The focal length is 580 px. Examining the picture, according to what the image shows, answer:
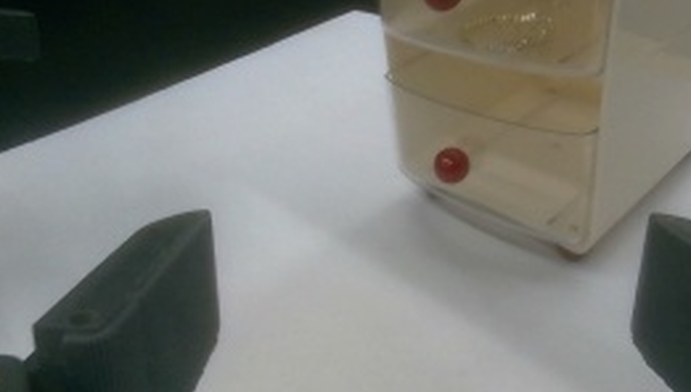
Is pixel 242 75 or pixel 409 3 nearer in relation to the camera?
pixel 409 3

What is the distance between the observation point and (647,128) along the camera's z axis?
258mm

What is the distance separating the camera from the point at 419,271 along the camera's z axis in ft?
0.977

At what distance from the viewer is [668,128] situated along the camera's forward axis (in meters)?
0.275

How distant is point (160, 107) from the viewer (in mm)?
530

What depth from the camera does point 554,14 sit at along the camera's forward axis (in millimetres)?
210

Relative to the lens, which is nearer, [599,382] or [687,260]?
[687,260]

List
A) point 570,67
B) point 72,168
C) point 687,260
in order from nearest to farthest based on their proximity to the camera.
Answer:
1. point 687,260
2. point 570,67
3. point 72,168

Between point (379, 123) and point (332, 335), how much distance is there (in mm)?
209

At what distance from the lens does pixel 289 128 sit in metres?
0.456

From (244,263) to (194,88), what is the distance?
28.0 centimetres

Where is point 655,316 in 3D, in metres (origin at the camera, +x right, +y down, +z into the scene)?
(0.050, 0.019, 0.090)

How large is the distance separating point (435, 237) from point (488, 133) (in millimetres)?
80

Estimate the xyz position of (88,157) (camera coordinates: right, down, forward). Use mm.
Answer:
(-204, -31, 468)

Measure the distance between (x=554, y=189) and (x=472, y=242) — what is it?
0.072 meters

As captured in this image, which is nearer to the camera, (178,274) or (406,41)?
(178,274)

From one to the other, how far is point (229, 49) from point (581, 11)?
0.525m

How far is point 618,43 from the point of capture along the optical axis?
20.9 cm

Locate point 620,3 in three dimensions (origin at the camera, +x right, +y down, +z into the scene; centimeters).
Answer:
(9.7, -6.8, 19.9)

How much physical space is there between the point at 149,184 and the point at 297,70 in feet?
0.657

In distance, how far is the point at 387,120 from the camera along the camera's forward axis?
442 millimetres

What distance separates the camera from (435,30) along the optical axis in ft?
0.836

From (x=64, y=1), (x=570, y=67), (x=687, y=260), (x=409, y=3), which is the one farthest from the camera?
(x=64, y=1)
